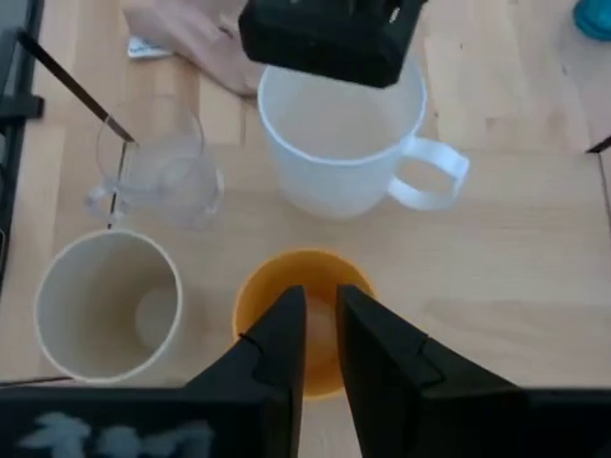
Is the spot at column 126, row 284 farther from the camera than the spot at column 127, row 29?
no

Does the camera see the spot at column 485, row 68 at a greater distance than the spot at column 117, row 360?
yes

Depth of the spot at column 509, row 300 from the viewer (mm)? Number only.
319

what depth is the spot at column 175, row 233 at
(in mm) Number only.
334

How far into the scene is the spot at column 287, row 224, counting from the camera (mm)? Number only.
336

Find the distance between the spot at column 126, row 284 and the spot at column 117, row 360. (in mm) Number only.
58

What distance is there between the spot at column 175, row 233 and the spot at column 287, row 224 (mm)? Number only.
93

